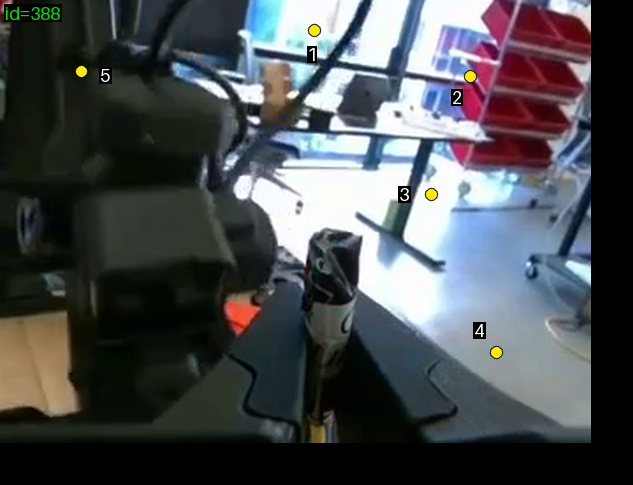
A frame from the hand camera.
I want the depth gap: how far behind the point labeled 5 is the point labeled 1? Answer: 3.72 m
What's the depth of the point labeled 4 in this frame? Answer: 2.65 m
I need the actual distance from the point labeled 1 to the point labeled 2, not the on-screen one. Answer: 1.55 m
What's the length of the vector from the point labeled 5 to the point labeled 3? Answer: 4.38 m
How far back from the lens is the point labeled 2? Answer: 4.82 m
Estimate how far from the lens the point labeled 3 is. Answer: 4.53 m
